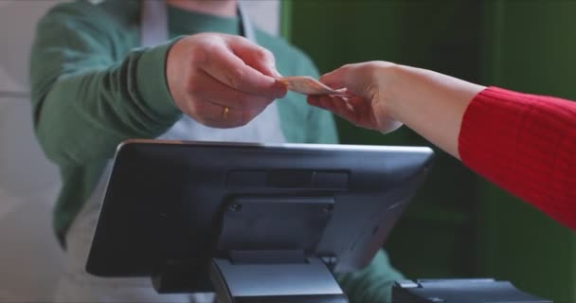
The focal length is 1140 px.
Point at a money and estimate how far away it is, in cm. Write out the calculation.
Position in the image: (308, 85)
Edges: (278, 80), (345, 94)
Apparent size = √((345 − 278)² + (94 − 80)²) = 68 px
True size ≈ 7.7 cm
Distance from the camera = focal length × true size ÷ apparent size = 1140 × 7.7 ÷ 68 = 129.1 cm
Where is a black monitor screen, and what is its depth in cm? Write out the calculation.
Position in the image: (248, 203)
Edges: (100, 217), (416, 188)
Apparent size = √((416 − 100)² + (217 − 188)²) = 317 px
True size ≈ 37.6 cm
Distance from the camera = focal length × true size ÷ apparent size = 1140 × 37.6 ÷ 317 = 135.2 cm
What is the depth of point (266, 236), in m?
1.382
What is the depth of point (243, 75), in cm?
126.6
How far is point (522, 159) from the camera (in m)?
1.141
